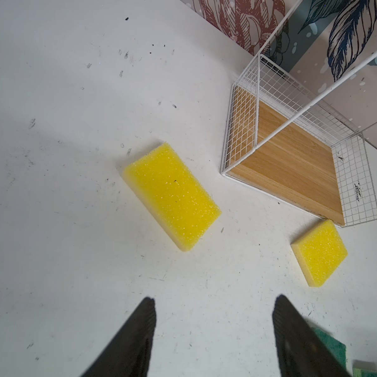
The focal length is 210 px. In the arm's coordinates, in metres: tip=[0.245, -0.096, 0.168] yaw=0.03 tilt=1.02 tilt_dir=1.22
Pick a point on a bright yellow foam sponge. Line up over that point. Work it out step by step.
Bright yellow foam sponge: pixel (171, 195)
Spot straight below the gripper: (132, 299)
Gap right in the picture ≈ 0.025 m
Gap up in the picture ≈ 0.104 m
Picture right, in the arm's axes = (cos(yaw), sin(yaw)) = (cos(0.03), sin(0.03)) = (1.000, 0.030)
Picture up, in the arm's axes = (-sin(yaw), cos(yaw)) = (-0.030, 1.000)
Move = gap right * picture right + gap up * picture up = 0.025 * (1.000, 0.030) + 0.104 * (-0.030, 1.000) = (0.022, 0.105) m
Goal = tip + move = (0.245, -0.096) + (0.022, 0.105) = (0.267, 0.009) m
Distance to move = sqrt(0.022^2 + 0.105^2) = 0.107 m
Lined up before moving (within 0.02 m)? 0.107 >= 0.02, so no
